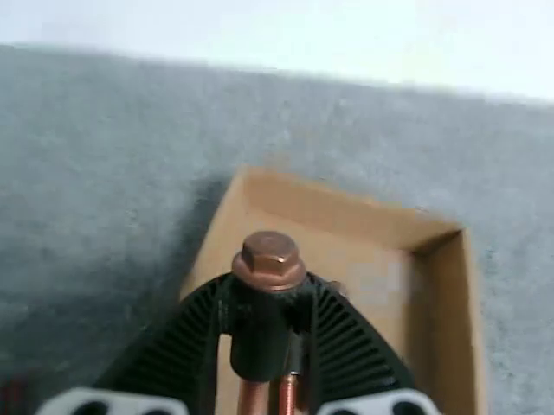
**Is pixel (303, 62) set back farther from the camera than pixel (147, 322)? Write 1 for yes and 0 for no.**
1

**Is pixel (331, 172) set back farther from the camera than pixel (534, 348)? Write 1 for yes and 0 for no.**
1

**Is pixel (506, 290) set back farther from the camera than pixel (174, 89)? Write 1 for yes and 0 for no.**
0

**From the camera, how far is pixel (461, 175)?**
356 millimeters

